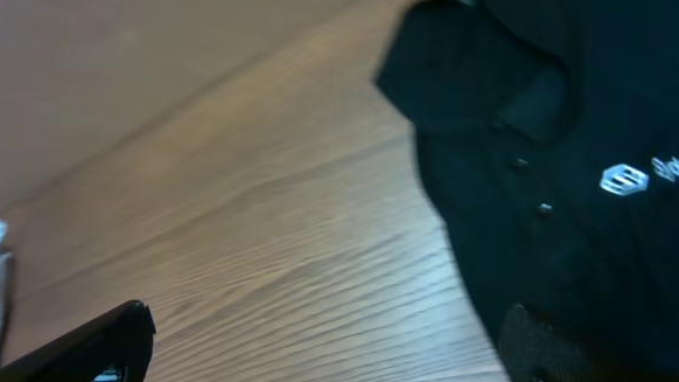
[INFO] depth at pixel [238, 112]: 454 mm
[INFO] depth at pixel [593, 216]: 273 mm
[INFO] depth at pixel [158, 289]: 460 mm
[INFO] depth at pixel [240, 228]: 423 mm
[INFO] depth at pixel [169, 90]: 460 mm
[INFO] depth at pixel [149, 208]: 489 mm
